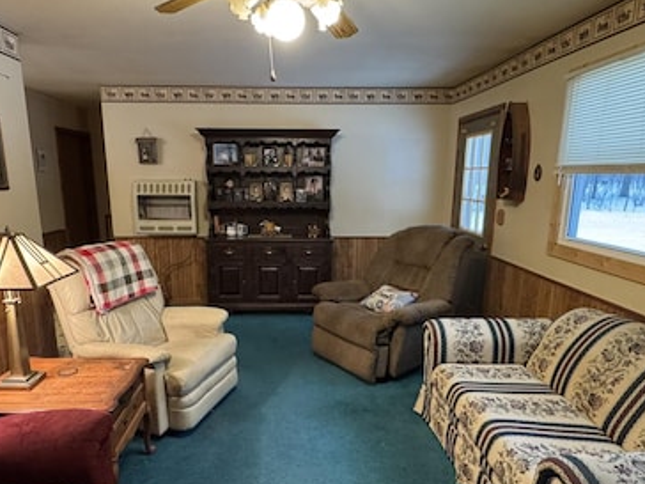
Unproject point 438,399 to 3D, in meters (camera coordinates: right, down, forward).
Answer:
(0.62, 0.86, 2.45)

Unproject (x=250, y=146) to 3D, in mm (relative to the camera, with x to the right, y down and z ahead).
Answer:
(-740, -940, 4720)

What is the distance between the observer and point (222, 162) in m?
4.67

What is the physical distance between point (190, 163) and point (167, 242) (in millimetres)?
845

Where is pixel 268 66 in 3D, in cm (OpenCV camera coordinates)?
(-45, -140, 386)

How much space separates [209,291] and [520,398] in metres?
3.31

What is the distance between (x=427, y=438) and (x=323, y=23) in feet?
6.91

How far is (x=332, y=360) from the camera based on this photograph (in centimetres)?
347

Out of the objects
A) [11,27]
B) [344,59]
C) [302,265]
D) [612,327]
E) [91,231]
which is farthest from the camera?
[91,231]

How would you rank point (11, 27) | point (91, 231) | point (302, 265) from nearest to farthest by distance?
1. point (11, 27)
2. point (302, 265)
3. point (91, 231)

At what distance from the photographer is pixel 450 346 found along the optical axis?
2518 mm

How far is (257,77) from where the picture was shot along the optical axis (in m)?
4.27

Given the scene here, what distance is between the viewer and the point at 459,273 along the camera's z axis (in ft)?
11.1

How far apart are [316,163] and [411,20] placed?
86.4 inches

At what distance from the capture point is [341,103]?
4850 millimetres

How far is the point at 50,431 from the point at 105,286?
1.30 metres

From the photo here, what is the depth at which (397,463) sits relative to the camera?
7.44 ft

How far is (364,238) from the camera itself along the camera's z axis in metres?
5.09

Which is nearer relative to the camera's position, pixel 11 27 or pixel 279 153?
pixel 11 27

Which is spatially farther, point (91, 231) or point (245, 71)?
point (91, 231)

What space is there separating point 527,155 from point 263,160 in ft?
8.13

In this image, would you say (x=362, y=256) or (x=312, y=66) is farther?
(x=362, y=256)

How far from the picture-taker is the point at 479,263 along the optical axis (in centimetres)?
361
